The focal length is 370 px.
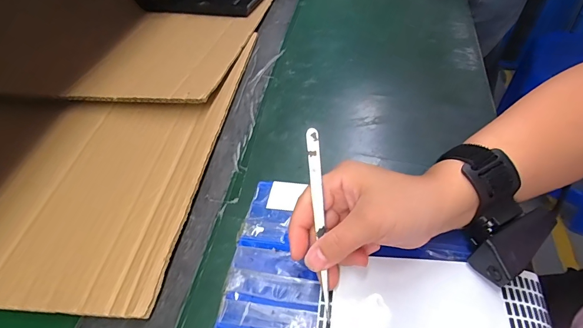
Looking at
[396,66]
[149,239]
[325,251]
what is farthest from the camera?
[396,66]

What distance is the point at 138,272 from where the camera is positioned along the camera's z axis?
305 millimetres

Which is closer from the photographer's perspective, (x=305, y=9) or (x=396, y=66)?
(x=396, y=66)

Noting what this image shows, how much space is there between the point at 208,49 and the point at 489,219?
0.39m

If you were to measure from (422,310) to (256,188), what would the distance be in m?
0.17

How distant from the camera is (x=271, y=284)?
0.919 ft

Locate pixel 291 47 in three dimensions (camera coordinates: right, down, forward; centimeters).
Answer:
(0.1, -15.8, 49.6)

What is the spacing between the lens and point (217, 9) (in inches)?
22.17

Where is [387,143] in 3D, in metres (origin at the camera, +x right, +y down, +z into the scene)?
(0.098, -0.021, 0.369)

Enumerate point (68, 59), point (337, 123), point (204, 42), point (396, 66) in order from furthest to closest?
point (68, 59) → point (204, 42) → point (396, 66) → point (337, 123)

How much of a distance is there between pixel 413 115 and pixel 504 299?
0.20 meters

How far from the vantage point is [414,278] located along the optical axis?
269 mm

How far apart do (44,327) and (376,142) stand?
320mm

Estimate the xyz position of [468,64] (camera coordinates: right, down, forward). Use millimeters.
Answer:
(221, -124, 437)

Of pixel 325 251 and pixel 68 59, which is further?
pixel 68 59

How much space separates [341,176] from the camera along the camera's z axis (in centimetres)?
25.3

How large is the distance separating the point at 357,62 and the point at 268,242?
0.27 metres

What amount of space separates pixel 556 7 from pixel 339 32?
1.39m

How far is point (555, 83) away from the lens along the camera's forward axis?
0.932ft

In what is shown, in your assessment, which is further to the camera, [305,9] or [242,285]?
[305,9]

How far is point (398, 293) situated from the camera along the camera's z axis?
0.869 feet

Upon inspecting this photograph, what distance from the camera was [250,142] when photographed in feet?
1.28

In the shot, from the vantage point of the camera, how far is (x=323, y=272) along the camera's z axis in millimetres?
254
